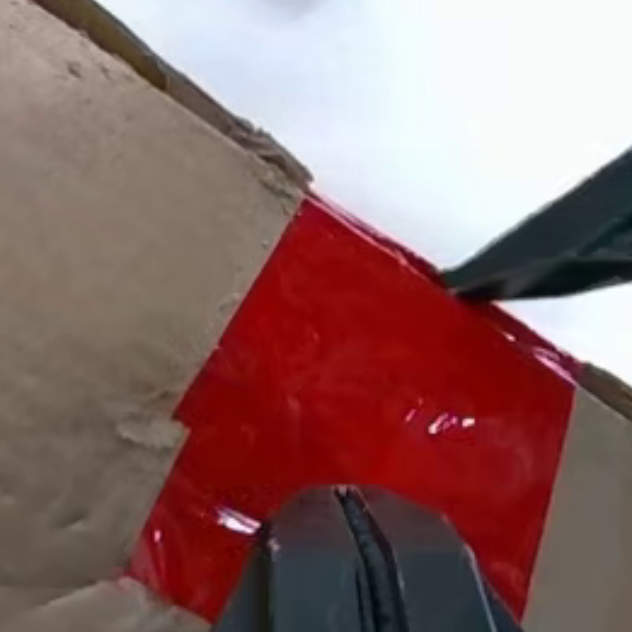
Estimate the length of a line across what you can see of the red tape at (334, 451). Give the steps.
True size ≈ 4.8 cm
Edges: (196, 373), (533, 563)
Size in pixels = sqrt((533 - 196)^2 + (563 - 373)^2) = 387 px
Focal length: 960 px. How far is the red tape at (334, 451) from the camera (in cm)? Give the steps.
Depth = focal length * true size / size in pixels = 960 * 4.8 / 387 = 11.9 cm
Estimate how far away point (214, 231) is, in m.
0.113
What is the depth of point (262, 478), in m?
0.106
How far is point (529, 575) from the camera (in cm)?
11.8
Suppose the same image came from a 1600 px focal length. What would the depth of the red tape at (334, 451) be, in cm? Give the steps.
Depth = focal length * true size / size in pixels = 1600 * 4.8 / 387 = 19.8 cm
